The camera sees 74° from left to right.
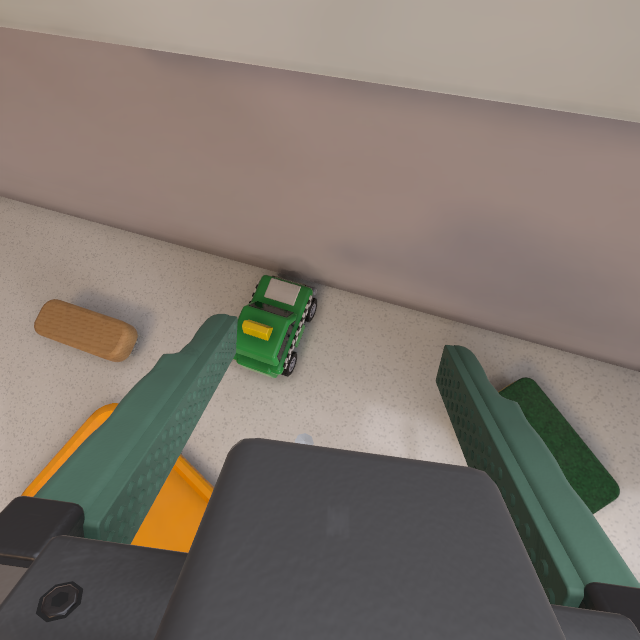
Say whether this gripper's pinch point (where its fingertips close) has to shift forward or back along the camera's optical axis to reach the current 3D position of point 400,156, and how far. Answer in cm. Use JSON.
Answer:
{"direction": "forward", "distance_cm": 2.1}

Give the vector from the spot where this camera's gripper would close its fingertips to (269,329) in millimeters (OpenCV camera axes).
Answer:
(-46, -4, 153)

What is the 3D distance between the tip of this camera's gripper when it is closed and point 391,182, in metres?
0.094

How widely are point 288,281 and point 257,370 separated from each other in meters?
0.080

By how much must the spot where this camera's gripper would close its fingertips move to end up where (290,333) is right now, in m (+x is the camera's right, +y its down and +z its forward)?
(-0.031, -0.001, 0.171)

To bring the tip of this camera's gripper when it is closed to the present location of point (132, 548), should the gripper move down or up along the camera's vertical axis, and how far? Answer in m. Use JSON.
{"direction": "down", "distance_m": 0.020}

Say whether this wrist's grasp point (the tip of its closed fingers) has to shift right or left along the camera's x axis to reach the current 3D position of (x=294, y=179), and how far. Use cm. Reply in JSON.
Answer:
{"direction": "left", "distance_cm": 2.2}

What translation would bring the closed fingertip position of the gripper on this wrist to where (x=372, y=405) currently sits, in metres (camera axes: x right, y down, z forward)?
(0.036, 0.059, 0.181)

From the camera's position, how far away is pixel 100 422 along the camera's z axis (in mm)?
369

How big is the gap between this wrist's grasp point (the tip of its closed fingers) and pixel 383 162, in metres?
0.092

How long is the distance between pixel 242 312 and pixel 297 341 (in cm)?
5.4

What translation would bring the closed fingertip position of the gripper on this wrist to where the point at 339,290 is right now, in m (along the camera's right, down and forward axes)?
(0.011, -0.038, 0.216)

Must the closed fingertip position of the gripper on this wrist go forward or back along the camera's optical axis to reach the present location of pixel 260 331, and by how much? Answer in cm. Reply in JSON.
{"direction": "forward", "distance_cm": 15.2}

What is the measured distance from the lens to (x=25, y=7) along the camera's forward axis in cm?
9.2

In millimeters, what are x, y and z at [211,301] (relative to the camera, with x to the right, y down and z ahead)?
(-103, -18, 400)

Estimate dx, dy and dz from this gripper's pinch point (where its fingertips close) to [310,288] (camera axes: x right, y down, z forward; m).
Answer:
(-0.015, -0.038, 0.186)

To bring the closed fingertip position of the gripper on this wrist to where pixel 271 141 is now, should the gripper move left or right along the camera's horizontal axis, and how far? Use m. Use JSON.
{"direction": "left", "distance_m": 0.031}

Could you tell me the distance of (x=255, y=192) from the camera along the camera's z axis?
10.53 inches

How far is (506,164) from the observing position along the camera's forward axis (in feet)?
0.563

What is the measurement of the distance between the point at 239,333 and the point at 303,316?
5.4cm
